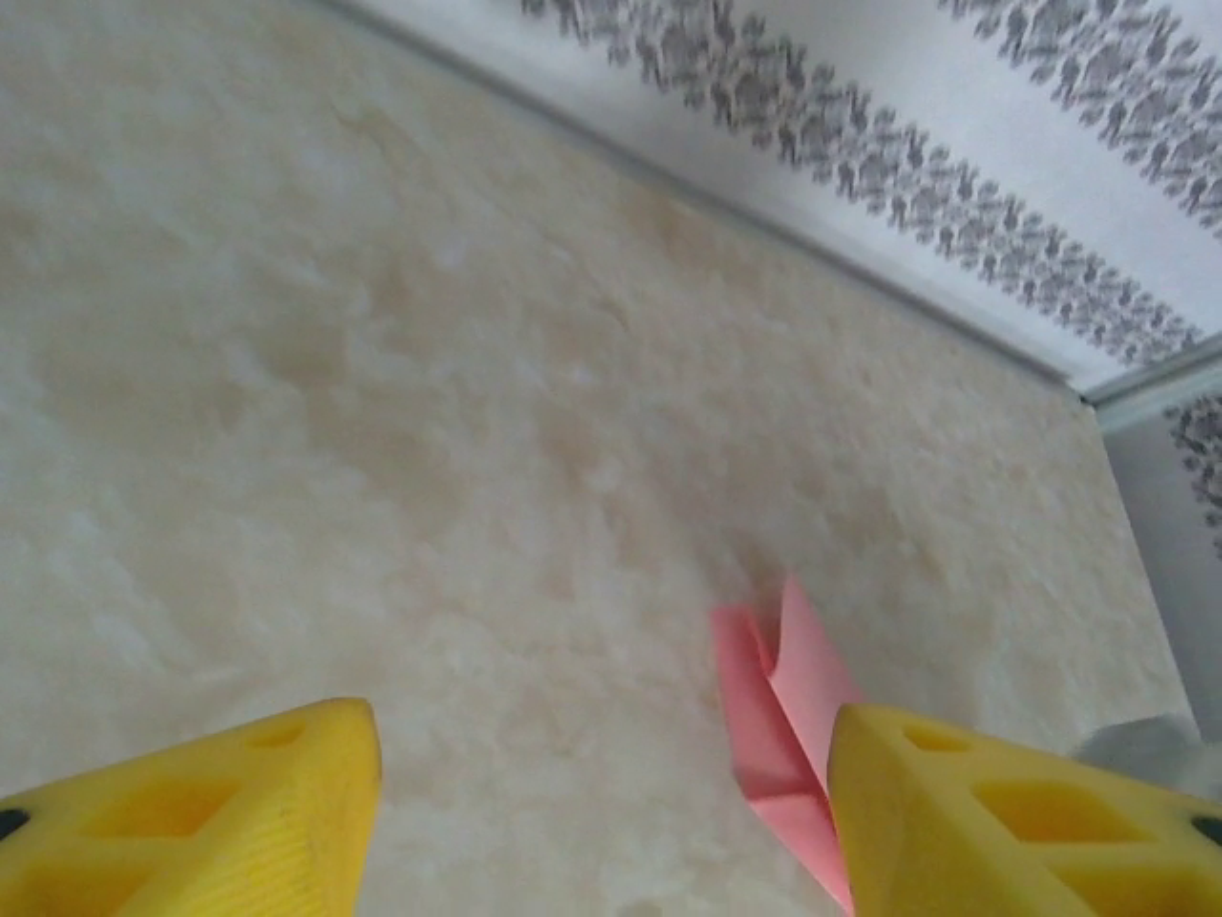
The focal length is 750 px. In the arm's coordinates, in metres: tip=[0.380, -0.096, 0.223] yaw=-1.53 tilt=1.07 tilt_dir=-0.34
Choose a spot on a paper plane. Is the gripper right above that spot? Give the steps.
Paper plane: pixel (781, 698)
Where the gripper would land: (247, 816)
Error right in the picture: about 0.244 m
Error up in the picture: about 0.065 m
Picture right, in the arm's axes = (cos(yaw), sin(yaw)) = (cos(-1.53), sin(-1.53)) = (0.041, -0.999)
Picture up, in the arm's axes = (-sin(yaw), cos(yaw)) = (0.999, 0.041)
Move = error right * picture right + error up * picture up = 0.244 * (0.041, -0.999) + 0.065 * (0.999, 0.041) = (0.075, -0.241) m
Goal = tip + move = (0.380, -0.096) + (0.075, -0.241) = (0.455, -0.337) m
Distance to move = sqrt(0.075^2 + (-0.241)^2) = 0.252 m
Lined up (within 0.02 m)? 0.252 >= 0.02, so no
